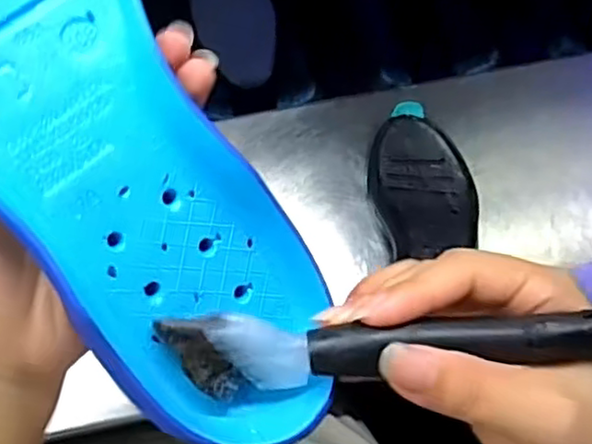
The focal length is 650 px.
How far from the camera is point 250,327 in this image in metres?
0.223

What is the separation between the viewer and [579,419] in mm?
221

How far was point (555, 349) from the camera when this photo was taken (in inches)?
9.04

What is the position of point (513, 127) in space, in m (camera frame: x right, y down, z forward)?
(0.191, -0.086, 0.607)

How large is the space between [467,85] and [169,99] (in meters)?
0.453

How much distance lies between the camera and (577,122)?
24.32 inches

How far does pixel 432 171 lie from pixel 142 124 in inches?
15.40

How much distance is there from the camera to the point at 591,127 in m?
0.620

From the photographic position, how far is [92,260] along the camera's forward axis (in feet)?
0.725

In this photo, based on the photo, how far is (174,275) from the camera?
23.7 centimetres

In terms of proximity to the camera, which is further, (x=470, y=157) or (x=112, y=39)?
(x=470, y=157)

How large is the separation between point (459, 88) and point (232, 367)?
0.457 meters

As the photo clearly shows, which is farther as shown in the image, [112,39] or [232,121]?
[232,121]

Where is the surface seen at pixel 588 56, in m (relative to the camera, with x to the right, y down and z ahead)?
(0.278, -0.161, 0.653)

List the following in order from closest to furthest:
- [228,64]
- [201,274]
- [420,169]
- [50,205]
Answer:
[50,205]
[201,274]
[420,169]
[228,64]

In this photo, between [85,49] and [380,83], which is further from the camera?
[380,83]

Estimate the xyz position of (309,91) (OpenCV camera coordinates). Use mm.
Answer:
(13, -134, 664)

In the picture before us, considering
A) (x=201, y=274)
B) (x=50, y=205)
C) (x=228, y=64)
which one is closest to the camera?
(x=50, y=205)

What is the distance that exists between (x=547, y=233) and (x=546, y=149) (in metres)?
0.076

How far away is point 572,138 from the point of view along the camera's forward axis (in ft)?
2.004

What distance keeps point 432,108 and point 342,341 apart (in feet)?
1.397

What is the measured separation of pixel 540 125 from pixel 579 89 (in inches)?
2.37

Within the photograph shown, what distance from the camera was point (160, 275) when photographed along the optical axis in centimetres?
23.5
